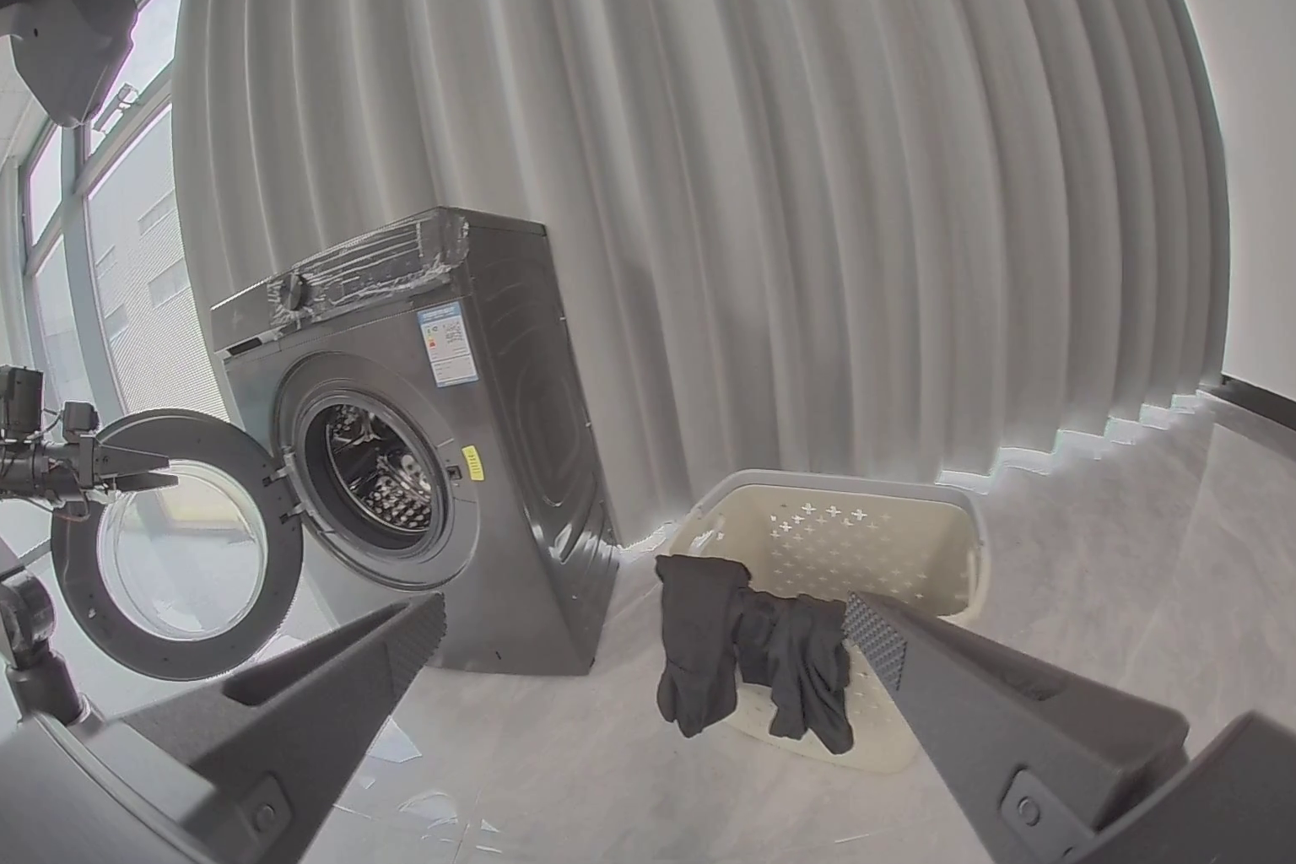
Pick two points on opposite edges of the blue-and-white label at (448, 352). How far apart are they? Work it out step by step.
Actual span ≈ 11.1 cm
Edge pixels: (437, 305), (456, 384)
Span in the image = sqrt((456 - 437)^2 + (384 - 305)^2) = 81 px
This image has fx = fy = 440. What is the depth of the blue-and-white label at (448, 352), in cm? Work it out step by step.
Depth = focal length * actual span / span in the image = 440 * 11.1 / 81 = 60.3 cm
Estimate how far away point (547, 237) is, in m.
0.91
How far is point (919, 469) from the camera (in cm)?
101.9
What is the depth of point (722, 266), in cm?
96.6
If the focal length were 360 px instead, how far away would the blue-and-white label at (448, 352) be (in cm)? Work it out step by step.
Depth = focal length * actual span / span in the image = 360 * 11.1 / 81 = 49.3 cm
